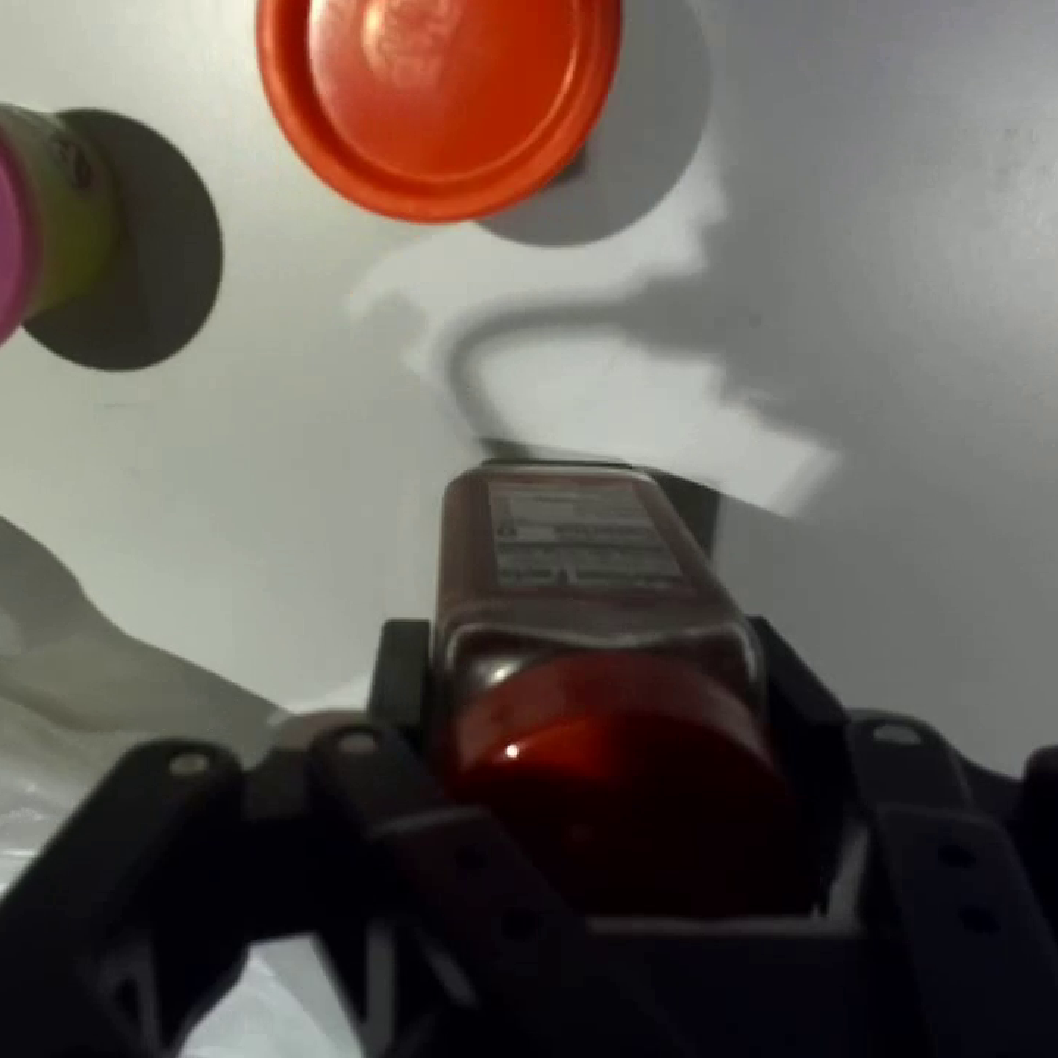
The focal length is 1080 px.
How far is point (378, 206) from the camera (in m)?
0.156
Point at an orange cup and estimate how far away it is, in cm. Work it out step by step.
Position in the image: (435, 93)
Opposite edges: (275, 111), (600, 111)
Size in pixels = 600 − 275 = 325 px
Physical size ≈ 4.5 cm
Depth = focal length × physical size ÷ size in pixels = 1080 × 4.5 ÷ 325 = 15.0 cm
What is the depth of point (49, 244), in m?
0.181
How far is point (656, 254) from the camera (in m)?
0.204
